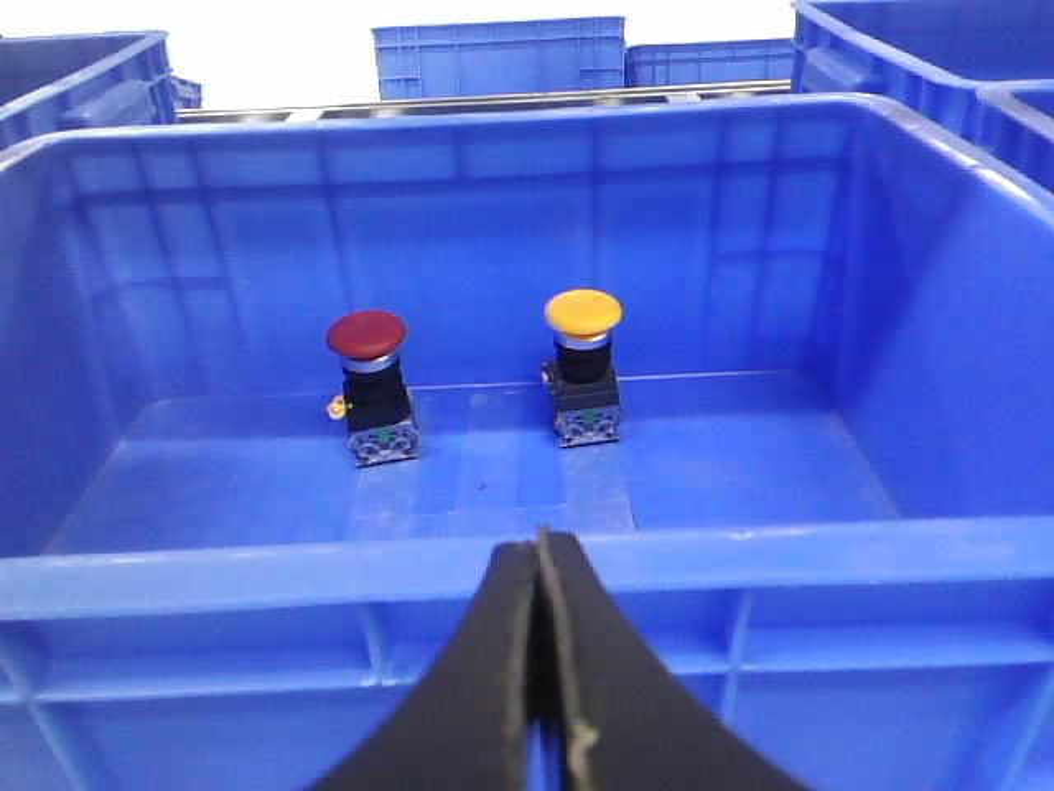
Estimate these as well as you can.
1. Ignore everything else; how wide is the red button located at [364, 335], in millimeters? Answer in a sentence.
The true width of the red button located at [364, 335] is 37 millimeters.
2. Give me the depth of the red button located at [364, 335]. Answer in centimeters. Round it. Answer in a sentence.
The red button located at [364, 335] is at a depth of 38 centimeters.
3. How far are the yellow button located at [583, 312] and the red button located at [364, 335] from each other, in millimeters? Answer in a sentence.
The straight-line distance between the yellow button located at [583, 312] and the red button located at [364, 335] is 105 millimeters.
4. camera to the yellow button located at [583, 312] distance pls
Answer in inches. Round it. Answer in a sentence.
In this image, the depth of the yellow button located at [583, 312] is roughly 15 inches.
